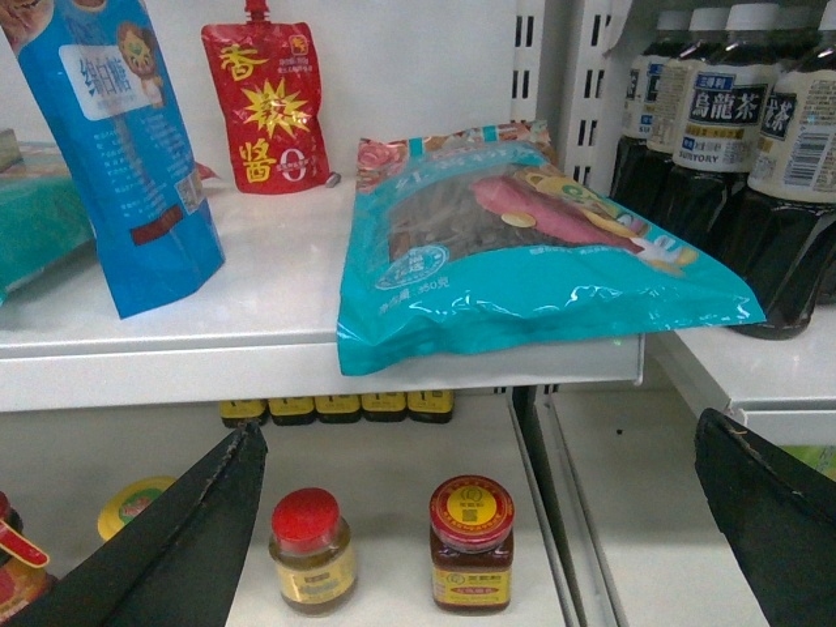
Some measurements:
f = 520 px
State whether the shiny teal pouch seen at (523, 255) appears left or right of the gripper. To grasp the shiny teal pouch seen at (523, 255), the jaws have to slide right.
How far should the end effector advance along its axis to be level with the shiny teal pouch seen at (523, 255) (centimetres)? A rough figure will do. Looking down the gripper's axis, the fingertips are behind the shiny teal pouch seen at (523, 255) by 18 centimetres.
